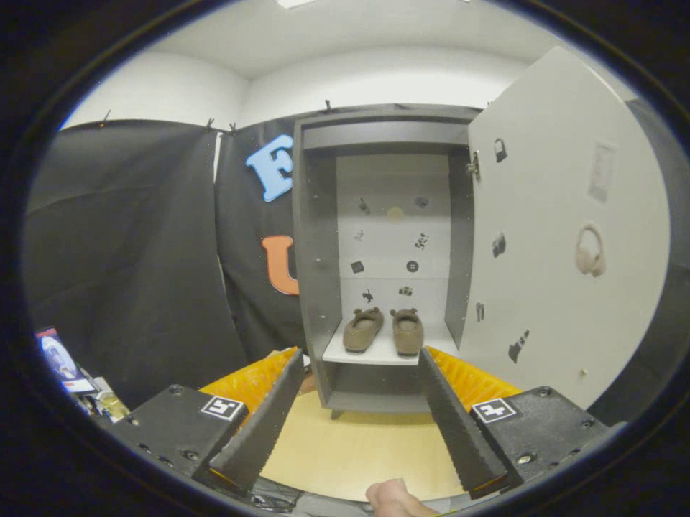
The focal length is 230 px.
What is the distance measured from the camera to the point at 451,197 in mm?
612

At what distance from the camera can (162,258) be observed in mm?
761

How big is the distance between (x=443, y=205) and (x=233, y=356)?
1.261 m

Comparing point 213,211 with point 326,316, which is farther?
point 213,211

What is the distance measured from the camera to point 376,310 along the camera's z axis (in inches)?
26.11

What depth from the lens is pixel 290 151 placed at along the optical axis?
938 millimetres

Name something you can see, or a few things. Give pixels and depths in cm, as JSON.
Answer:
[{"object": "white shelf", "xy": [382, 353], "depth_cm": 52.5}]

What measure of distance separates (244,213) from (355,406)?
1.014 meters

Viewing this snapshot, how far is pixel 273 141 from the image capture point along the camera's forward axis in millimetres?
948

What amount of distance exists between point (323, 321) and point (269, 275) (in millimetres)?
539

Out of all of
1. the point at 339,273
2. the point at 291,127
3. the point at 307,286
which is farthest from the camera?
the point at 291,127

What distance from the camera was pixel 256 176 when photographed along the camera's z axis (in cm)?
100.7

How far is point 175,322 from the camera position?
0.790m

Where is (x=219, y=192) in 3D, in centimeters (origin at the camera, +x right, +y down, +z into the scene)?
(-64.2, -38.6, 100.5)

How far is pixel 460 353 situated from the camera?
0.447m

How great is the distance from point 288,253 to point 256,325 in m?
0.467

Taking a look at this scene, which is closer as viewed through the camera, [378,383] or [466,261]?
[466,261]

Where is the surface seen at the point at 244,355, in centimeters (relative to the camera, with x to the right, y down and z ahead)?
(-56.9, 61.1, 109.6)
